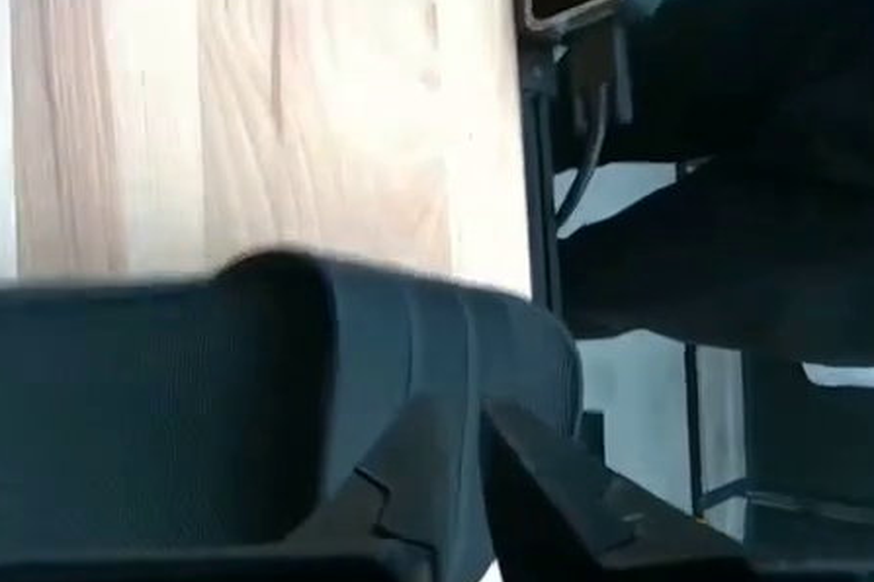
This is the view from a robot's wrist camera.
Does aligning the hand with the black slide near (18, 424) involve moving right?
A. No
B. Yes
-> A
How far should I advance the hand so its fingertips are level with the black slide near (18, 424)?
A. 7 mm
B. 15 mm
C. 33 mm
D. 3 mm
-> C
